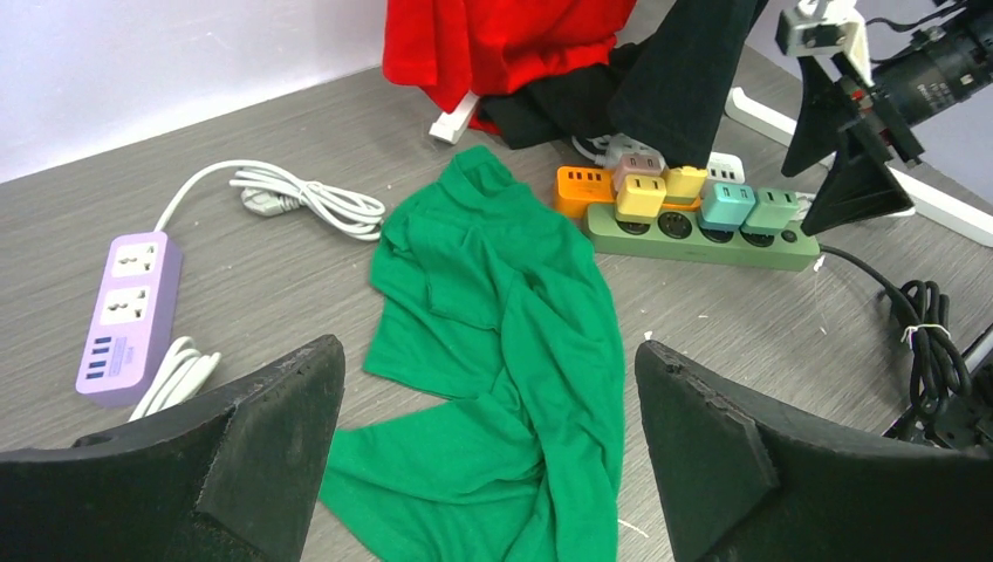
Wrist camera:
Input: To bring the green cloth at 473,480 to the yellow plug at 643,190, should the robot move it toward the left or the right side of the image?
Output: right
Input: Relative to the photo, should the yellow plug be pushed down or up so it arrives at the green cloth at 473,480?
Output: down
Input: Would going 20cm forward leave the gripper's fingertips short of the yellow plug? Reply YES or NO.
Output: YES
